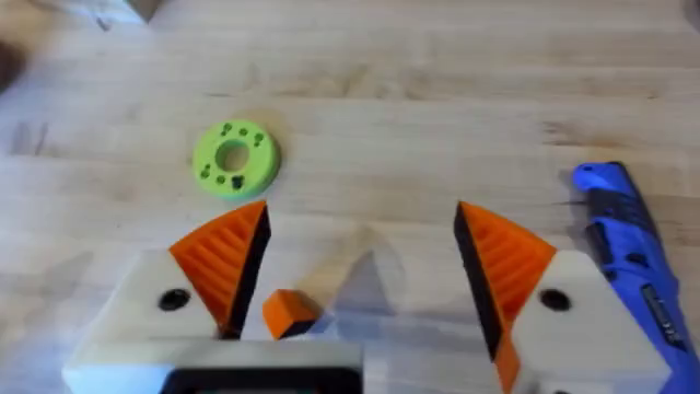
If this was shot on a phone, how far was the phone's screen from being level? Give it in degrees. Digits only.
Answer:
18
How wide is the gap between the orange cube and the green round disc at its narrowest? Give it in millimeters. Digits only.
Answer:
99
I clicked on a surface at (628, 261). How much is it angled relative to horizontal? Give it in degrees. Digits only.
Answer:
18
